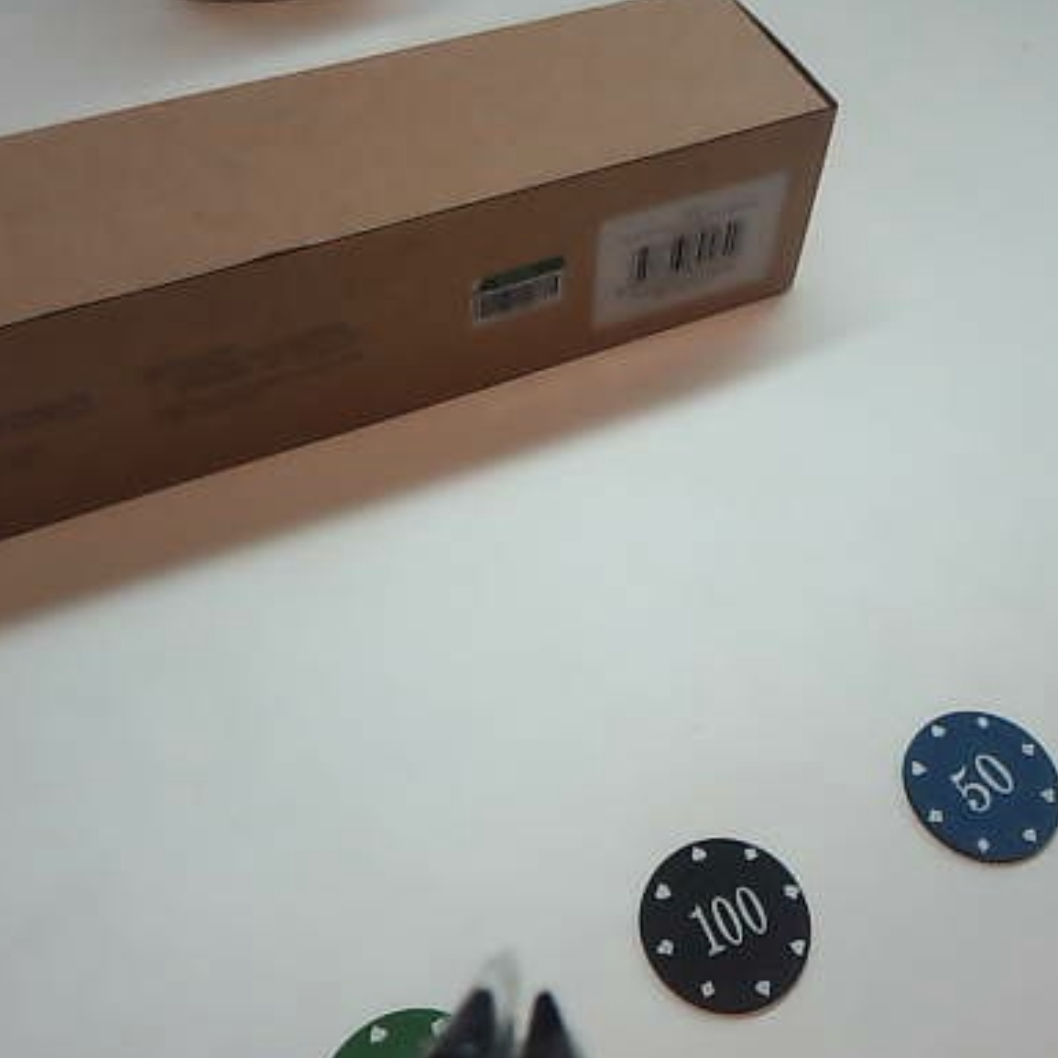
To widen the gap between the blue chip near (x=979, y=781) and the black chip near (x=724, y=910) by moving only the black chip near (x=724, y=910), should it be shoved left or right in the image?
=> Left
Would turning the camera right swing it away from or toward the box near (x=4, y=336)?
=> Away from
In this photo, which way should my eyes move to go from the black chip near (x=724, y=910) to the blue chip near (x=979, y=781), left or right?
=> Right
